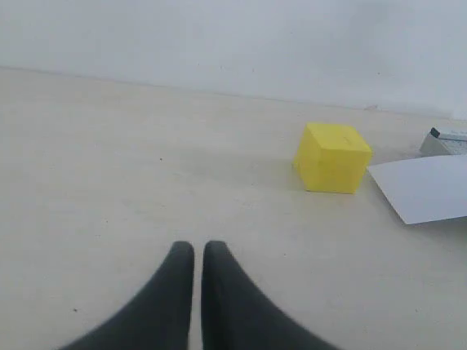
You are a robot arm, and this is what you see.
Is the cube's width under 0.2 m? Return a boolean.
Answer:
true
